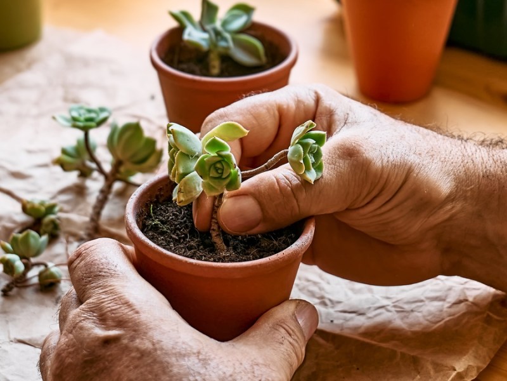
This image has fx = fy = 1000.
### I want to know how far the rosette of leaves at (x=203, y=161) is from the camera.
About 44.7cm

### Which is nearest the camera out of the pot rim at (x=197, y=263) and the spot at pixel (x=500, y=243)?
The pot rim at (x=197, y=263)

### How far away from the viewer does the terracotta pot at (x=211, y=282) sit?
About 47.0cm

